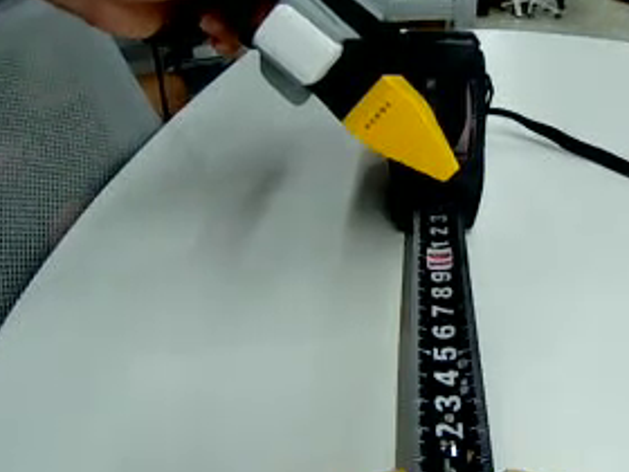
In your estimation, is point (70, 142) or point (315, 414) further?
point (70, 142)

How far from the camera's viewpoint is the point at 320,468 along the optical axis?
138 millimetres

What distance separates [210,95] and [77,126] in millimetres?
146

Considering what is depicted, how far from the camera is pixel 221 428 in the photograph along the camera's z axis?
0.514ft

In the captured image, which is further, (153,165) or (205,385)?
(153,165)

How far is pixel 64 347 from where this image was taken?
0.658 feet

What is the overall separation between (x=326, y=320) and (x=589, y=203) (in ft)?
0.505

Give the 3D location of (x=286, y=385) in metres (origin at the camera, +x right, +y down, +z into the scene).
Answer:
(-0.012, 0.053, 0.167)

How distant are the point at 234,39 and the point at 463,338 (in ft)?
0.575

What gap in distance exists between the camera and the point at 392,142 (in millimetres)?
187

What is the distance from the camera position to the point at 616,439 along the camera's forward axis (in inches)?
4.75

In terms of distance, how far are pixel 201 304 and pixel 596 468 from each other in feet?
0.556

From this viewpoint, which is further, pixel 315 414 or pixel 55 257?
pixel 55 257

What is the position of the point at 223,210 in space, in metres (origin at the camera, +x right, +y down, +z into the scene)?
(-0.052, -0.014, 0.268)

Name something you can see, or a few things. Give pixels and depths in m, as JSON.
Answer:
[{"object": "blade", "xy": [443, 349], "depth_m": 0.148}]

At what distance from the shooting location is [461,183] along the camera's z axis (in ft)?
0.648

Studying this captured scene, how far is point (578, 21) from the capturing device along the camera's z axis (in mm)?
3444

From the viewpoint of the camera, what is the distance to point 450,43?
0.190 meters
